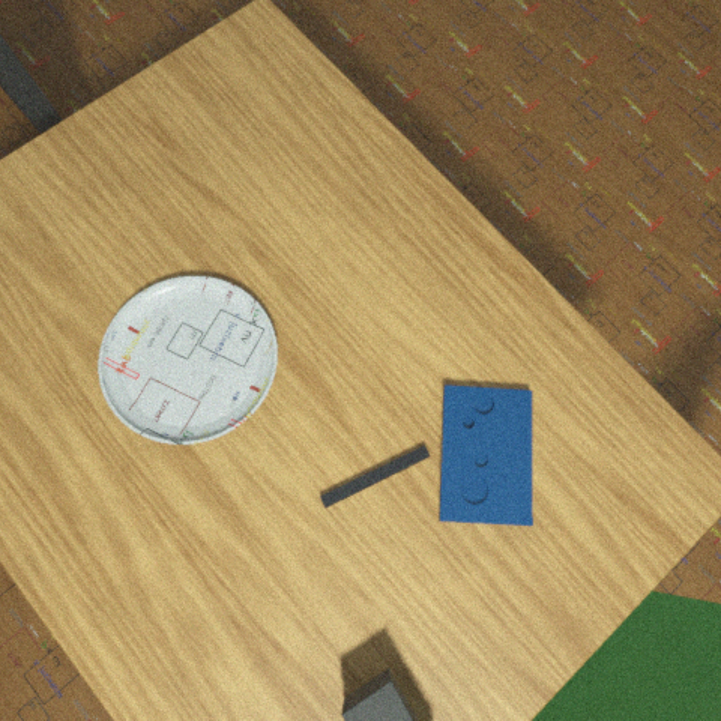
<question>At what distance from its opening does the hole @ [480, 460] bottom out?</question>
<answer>Roughly 0.6cm.</answer>
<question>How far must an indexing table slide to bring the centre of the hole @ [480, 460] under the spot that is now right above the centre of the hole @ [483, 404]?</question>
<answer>Roughly 7.0cm.</answer>
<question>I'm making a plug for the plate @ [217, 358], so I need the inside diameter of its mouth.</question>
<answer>Roughly 21.1cm.</answer>
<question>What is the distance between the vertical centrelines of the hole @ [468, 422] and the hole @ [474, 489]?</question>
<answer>Roughly 8.3cm.</answer>
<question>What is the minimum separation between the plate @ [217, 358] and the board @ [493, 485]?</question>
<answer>Roughly 21.3cm.</answer>
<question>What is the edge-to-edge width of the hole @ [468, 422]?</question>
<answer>Roughly 1.5cm.</answer>
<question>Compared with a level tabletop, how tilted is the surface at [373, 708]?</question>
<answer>Roughly 0°.</answer>
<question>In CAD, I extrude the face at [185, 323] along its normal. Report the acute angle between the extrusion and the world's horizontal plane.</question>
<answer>Roughly 90°.</answer>
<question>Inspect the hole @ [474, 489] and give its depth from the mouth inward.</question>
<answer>Roughly 0.5cm.</answer>
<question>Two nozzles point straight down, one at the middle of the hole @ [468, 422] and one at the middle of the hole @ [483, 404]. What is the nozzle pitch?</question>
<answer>Roughly 3.1cm.</answer>
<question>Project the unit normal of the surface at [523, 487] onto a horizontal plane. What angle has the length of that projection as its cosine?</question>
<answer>Roughly 90°.</answer>
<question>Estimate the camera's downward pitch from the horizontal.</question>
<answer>Roughly 74°.</answer>
